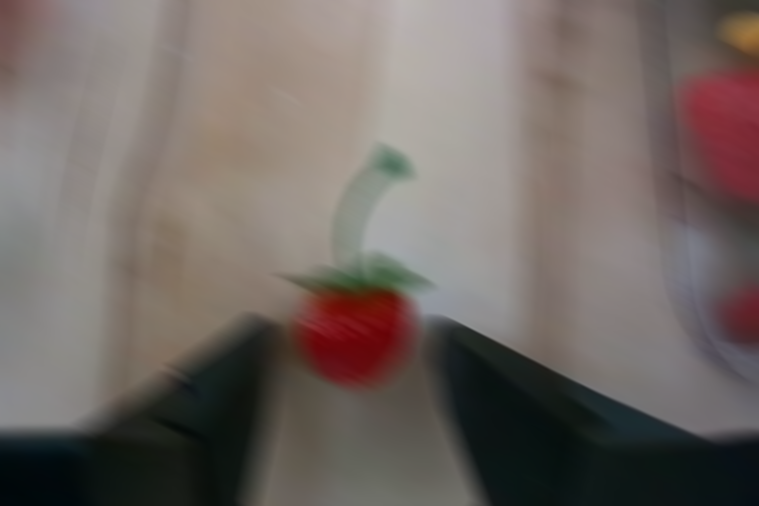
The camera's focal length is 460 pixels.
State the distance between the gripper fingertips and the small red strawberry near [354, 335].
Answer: 0.6 inches.
